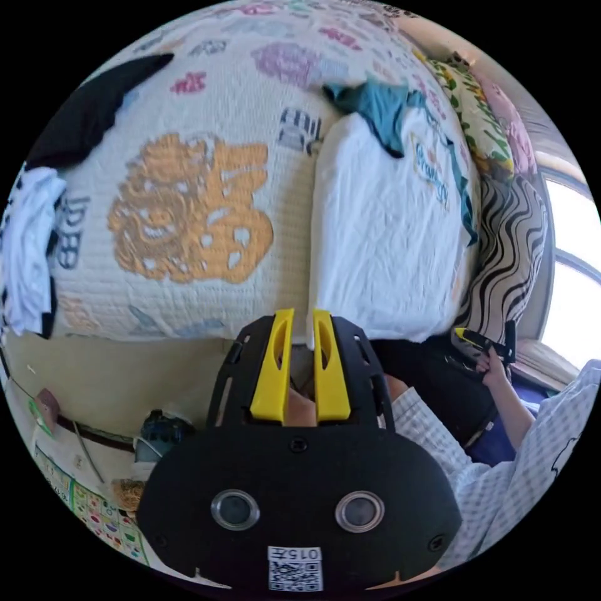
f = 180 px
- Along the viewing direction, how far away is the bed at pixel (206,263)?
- around 18.1 cm
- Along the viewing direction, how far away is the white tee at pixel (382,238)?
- around 28.1 cm
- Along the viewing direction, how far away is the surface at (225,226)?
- around 18.0 cm
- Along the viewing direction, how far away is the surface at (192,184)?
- around 14.8 cm
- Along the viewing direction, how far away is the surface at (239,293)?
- around 20.9 cm
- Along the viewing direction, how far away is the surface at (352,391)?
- around 6.8 cm
